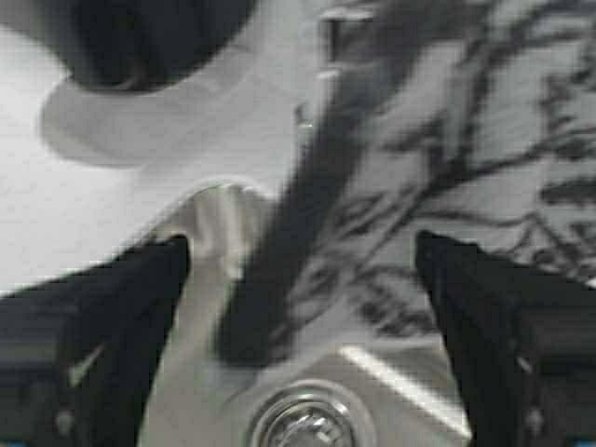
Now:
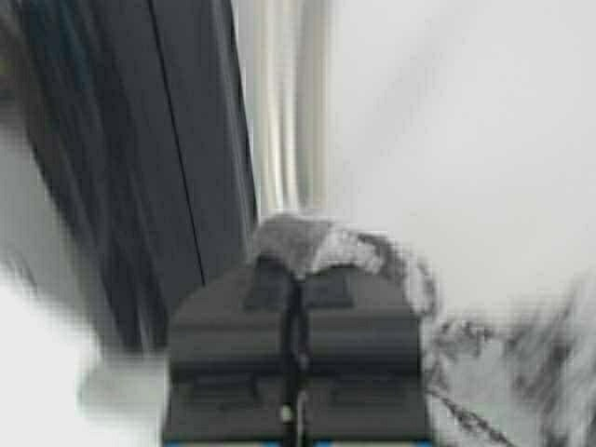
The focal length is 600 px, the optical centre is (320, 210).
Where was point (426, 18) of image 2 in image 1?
out of view
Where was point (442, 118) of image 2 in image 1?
out of view
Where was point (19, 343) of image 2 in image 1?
out of view
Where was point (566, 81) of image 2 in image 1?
out of view
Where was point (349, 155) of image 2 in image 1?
out of view
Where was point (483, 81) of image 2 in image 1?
out of view
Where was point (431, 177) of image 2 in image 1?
out of view
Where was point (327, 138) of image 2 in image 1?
out of view
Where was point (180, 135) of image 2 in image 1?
out of view
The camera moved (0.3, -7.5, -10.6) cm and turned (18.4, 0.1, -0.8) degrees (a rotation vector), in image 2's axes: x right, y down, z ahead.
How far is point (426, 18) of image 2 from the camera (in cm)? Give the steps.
Match in image 1: out of view, so can't triangulate
Depth by eye ≈ 32.3 cm
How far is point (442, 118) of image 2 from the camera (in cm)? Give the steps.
Match in image 1: out of view, so can't triangulate
Depth by eye ≈ 34.5 cm
